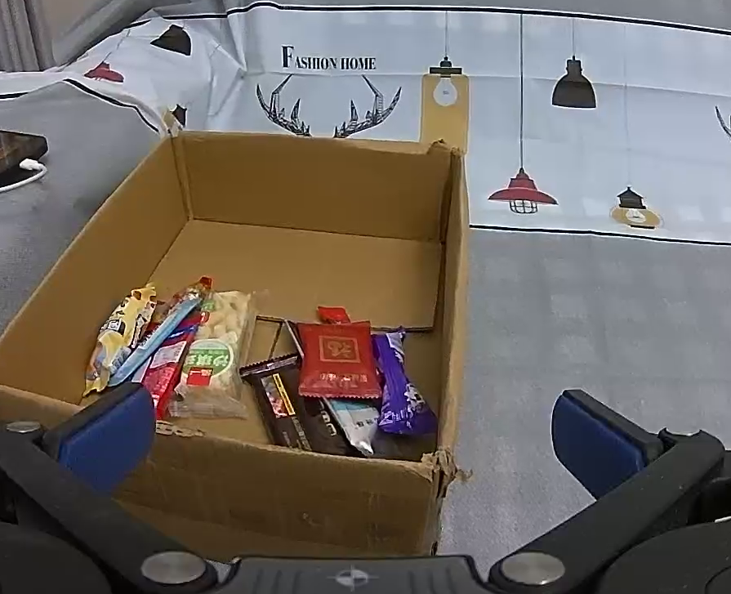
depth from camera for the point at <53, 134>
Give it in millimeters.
~501 mm
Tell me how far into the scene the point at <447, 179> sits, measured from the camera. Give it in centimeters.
~53.7 cm
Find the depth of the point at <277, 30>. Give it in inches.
~28.4 in
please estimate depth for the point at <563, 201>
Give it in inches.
~26.7 in
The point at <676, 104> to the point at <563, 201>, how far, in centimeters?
~21.3 cm
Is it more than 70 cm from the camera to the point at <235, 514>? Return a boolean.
false
